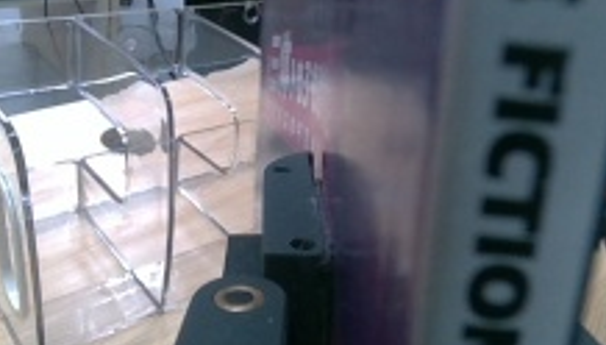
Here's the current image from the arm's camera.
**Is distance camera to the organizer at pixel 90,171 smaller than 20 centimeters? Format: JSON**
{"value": false}

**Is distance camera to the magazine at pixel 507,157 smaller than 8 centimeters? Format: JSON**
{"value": true}

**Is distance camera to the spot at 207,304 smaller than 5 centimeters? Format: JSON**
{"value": false}

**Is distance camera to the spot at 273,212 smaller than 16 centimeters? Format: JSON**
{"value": true}

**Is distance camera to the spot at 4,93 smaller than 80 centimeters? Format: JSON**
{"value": true}

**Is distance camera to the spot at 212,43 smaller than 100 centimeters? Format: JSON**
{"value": true}

